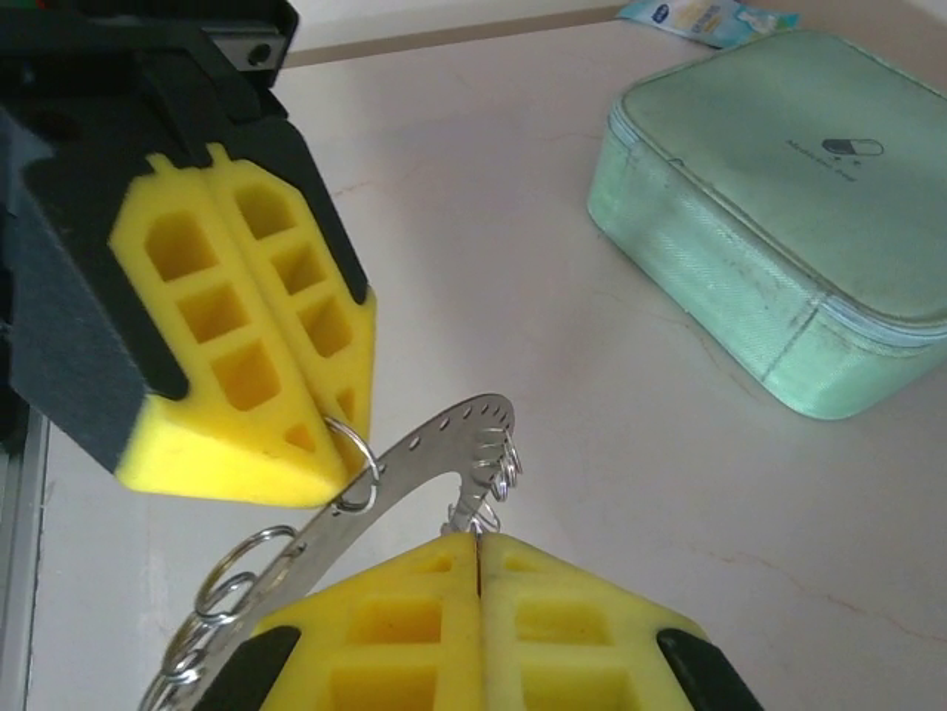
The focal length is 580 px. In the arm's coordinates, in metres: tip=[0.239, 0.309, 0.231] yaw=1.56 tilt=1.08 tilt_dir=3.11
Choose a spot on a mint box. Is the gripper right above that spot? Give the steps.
Mint box: at (770, 252)
Spot straight below the gripper: (453, 695)
Gap right in the picture ≈ 0.171 m
Gap up in the picture ≈ 0.211 m
Picture right, in the arm's axes = (cos(yaw), sin(yaw)) = (cos(1.56), sin(1.56)) = (0.011, 1.000)
Picture up, in the arm's axes = (-sin(yaw), cos(yaw)) = (-1.000, 0.011)
Move = gap right × picture right + gap up × picture up = 0.171 × (0.011, 1.000) + 0.211 × (-1.000, 0.011) = (-0.209, 0.173) m
Target = tip + move = (0.239, 0.309) + (-0.209, 0.173) = (0.030, 0.482) m
Distance to move = √((-0.209)² + 0.173²) = 0.271 m
Lined up (within 0.02 m)? 0.271 ≥ 0.02, so no
